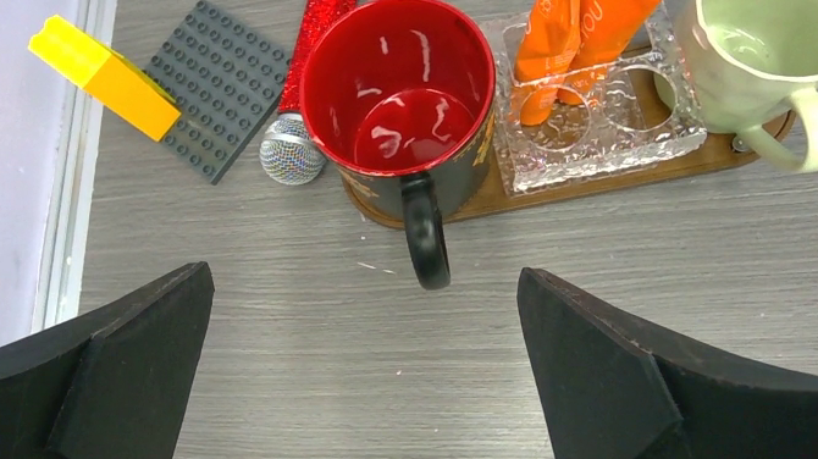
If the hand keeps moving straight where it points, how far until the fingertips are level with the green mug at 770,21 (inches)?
8.6

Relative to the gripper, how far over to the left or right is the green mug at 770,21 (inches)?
9.9 to the right

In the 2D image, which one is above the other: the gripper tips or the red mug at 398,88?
The red mug at 398,88.

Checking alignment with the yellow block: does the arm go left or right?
left

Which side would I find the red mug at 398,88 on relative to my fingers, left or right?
right

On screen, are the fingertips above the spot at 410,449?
Yes.

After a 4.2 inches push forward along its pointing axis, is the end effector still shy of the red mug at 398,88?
Yes.

